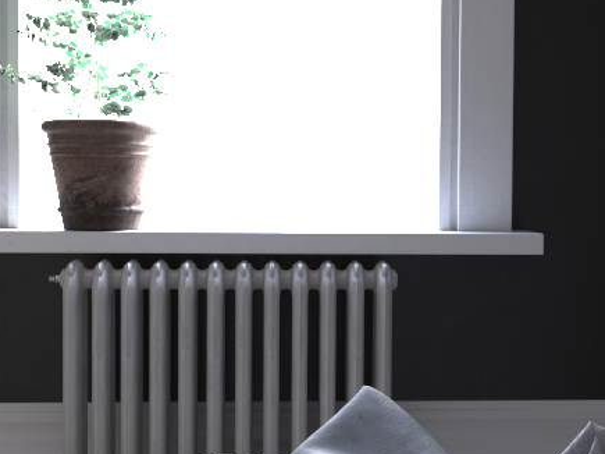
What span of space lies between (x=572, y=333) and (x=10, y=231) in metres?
1.89

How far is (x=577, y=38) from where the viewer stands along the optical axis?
163 inches

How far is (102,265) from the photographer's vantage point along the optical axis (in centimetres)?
381

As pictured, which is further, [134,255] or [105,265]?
[134,255]

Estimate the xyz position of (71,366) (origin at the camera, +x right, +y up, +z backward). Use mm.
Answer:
(-697, -423, -3786)

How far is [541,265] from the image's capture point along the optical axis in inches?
165

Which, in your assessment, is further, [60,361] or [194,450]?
[60,361]

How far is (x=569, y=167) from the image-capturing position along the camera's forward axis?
4.17m

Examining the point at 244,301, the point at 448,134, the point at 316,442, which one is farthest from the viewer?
the point at 448,134

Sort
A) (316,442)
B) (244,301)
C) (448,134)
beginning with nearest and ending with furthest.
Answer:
1. (316,442)
2. (244,301)
3. (448,134)

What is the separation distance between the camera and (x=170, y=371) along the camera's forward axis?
4.18m

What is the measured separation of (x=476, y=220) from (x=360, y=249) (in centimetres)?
43

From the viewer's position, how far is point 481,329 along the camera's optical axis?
4.19 metres

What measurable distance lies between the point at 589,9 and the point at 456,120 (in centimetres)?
61

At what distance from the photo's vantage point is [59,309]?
417 cm

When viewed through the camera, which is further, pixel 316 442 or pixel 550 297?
pixel 550 297

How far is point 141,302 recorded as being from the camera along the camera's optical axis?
3.98 metres

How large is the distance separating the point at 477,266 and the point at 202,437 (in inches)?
43.0

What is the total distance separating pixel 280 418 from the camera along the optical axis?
164 inches

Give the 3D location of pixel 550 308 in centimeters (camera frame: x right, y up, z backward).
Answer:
(85, -28, -419)

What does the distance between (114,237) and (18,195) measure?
40cm

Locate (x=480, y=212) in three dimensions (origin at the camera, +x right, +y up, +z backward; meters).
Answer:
(0.59, 0.05, -4.03)

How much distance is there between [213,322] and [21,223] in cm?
77
